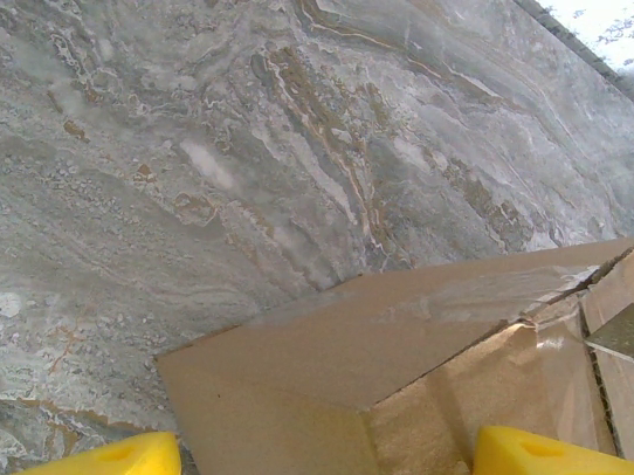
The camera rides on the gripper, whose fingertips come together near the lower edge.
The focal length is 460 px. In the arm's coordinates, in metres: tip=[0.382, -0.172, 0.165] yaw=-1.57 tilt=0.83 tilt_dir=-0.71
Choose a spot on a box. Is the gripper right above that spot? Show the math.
Box: pixel (330, 414)
Where the gripper would land: (323, 454)
Gap right in the image ≈ 0.004 m
Gap up in the image ≈ 0.008 m
Image right, in the arm's axes = (cos(yaw), sin(yaw)) = (cos(-1.57), sin(-1.57)) = (0.001, -1.000)
Image up, in the arm's axes = (-sin(yaw), cos(yaw)) = (1.000, 0.001)
Move = gap right · image right + gap up · image up = 0.004 · (0.001, -1.000) + 0.008 · (1.000, 0.001) = (0.008, -0.004) m
Target = tip + move = (0.382, -0.172) + (0.008, -0.004) = (0.390, -0.176) m
Length of the move = √(0.008² + (-0.004)²) = 0.009 m
Lined up (within 0.02 m)? 0.009 < 0.02, so yes
